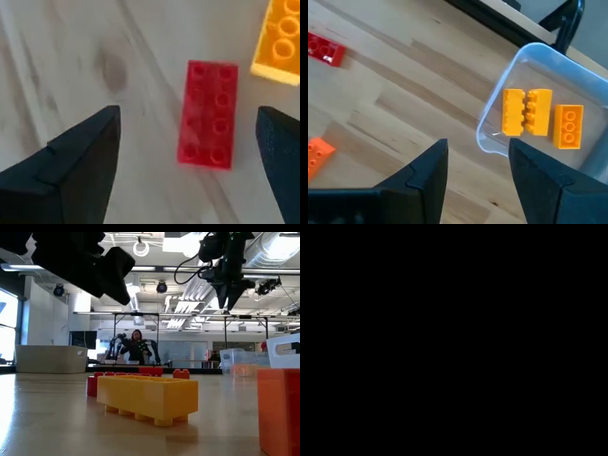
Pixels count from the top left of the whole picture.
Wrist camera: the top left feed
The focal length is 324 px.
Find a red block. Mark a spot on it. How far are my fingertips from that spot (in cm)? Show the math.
Where the fingertips would meet: pixel (195, 123), depth ≈ 11.0 cm
Red block: pixel (207, 113), depth ≈ 19.4 cm
Ahead = object depth − fingertip depth = 19.4 − 11.0 = 8.4 cm
Right of the fingertips ≈ 1.6 cm
Down from the fingertips ≈ 0.9 cm
Distance = √(ahead² + right² + down²) = √(8.4² + 1.6² + 0.9²) = 8.6 cm
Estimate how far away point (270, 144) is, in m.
0.10
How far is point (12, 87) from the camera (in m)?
0.24
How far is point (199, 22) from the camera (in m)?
0.23
